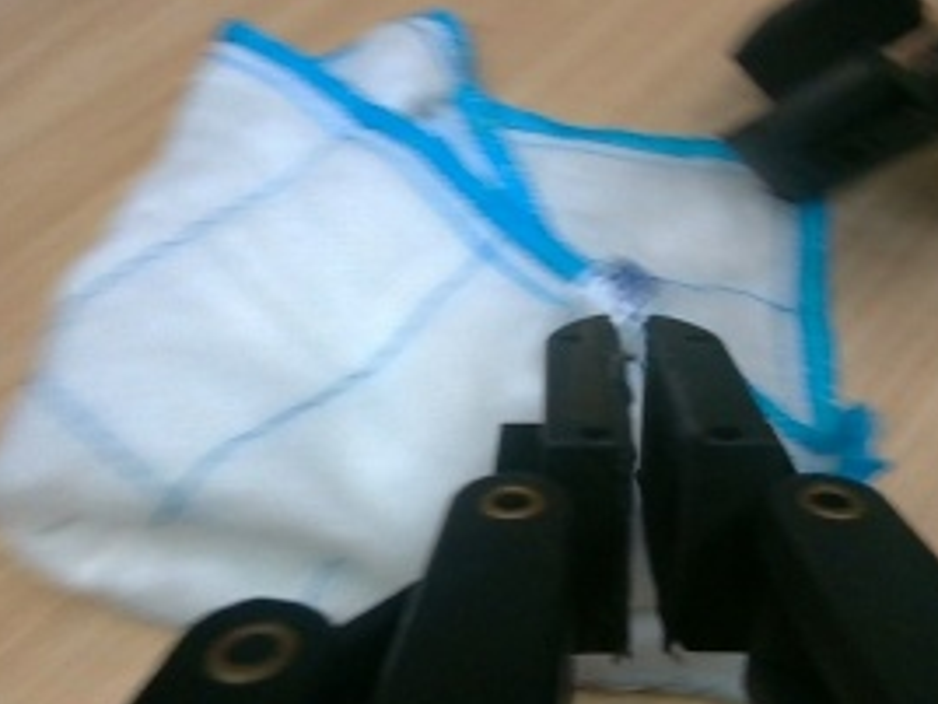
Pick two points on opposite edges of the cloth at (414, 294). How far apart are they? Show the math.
Physical span ≈ 16.8 cm
Opposite edges: (35, 372), (824, 211)
Span in pixels = √((824 - 35)² + (372 - 211)²) = 805 px
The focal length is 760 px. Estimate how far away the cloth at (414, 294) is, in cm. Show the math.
Depth = focal length · physical span / span in pixels = 760 · 16.8 / 805 = 15.9 cm
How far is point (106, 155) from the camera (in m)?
0.230
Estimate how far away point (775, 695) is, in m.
0.071
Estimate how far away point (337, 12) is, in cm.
25.2
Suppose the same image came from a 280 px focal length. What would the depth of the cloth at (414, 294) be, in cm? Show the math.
Depth = focal length · physical span / span in pixels = 280 · 16.8 / 805 = 5.8 cm
